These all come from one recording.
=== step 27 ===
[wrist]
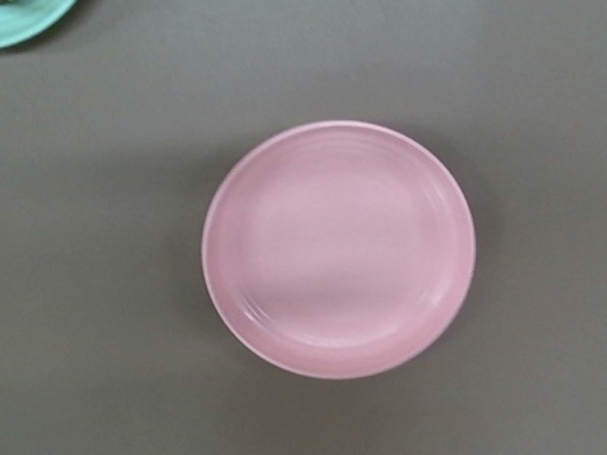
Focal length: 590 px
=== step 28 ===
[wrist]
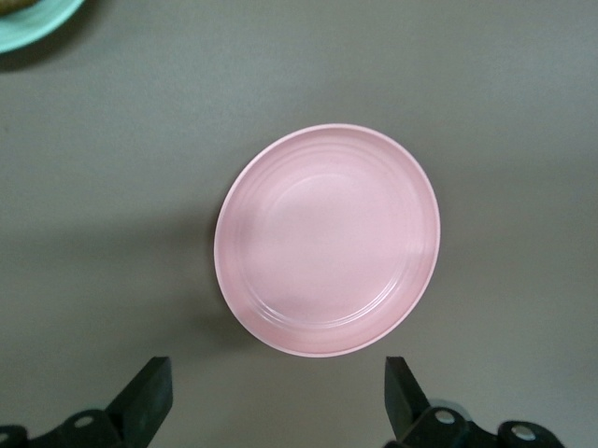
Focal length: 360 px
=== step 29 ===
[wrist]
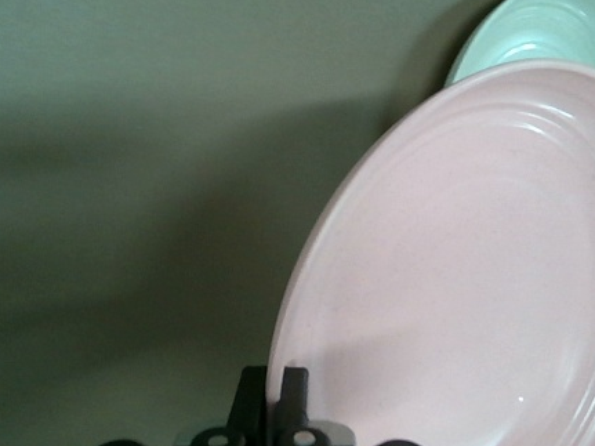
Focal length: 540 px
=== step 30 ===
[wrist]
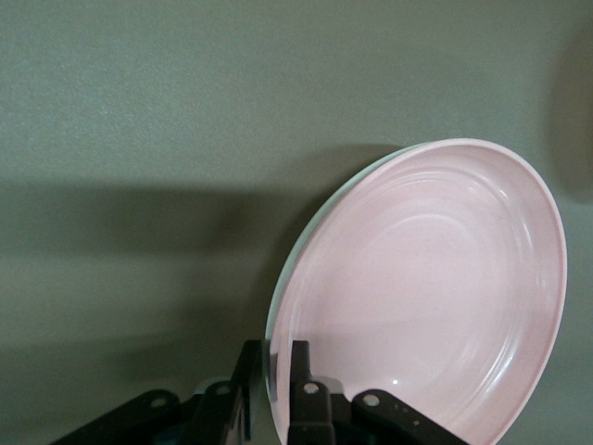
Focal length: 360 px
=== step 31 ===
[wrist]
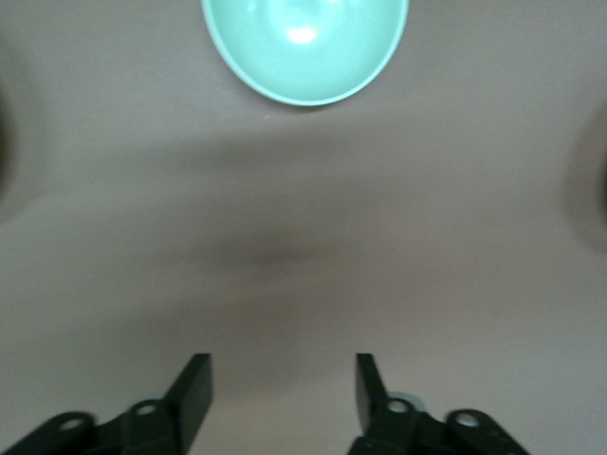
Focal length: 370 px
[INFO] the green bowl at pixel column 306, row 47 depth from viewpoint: 28.9 cm
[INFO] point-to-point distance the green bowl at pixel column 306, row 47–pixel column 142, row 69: 13.0 cm
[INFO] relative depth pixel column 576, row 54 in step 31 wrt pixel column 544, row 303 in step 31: -9.0 cm
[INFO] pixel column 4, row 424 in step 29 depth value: 25.5 cm
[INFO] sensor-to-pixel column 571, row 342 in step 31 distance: 44.0 cm
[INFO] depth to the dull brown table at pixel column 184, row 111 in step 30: 15.3 cm
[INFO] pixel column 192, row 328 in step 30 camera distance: 17.0 cm
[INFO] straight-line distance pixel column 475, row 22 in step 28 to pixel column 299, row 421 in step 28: 40.8 cm
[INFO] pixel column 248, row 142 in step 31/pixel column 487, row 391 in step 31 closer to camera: Pixel column 248, row 142 in step 31
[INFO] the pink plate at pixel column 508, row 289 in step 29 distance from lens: 20.9 cm
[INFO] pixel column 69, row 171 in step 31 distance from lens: 30.5 cm
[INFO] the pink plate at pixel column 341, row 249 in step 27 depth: 44.8 cm
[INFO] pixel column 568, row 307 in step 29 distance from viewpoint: 22.2 cm
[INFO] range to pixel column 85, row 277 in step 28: 27.3 cm
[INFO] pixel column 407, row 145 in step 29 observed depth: 17.4 cm
